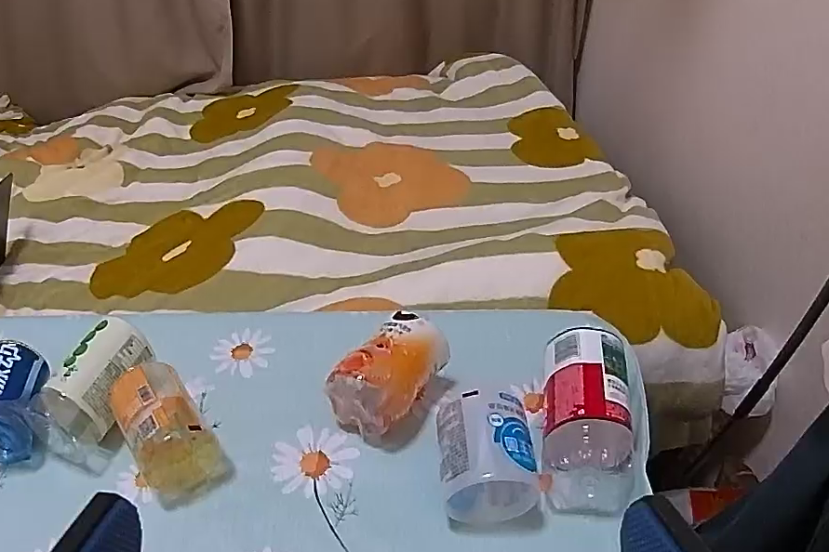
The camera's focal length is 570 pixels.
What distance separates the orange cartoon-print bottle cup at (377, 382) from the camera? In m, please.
Its depth is about 0.385 m.

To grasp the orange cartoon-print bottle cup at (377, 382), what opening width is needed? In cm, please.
I'd say 5.4 cm.

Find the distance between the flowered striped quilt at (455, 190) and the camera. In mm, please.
The camera is 998 mm from the flowered striped quilt at (455, 190).

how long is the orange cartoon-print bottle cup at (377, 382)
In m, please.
I'd say 0.098 m.

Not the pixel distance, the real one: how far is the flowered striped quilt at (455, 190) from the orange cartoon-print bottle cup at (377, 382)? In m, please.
Around 0.695 m, point to point.

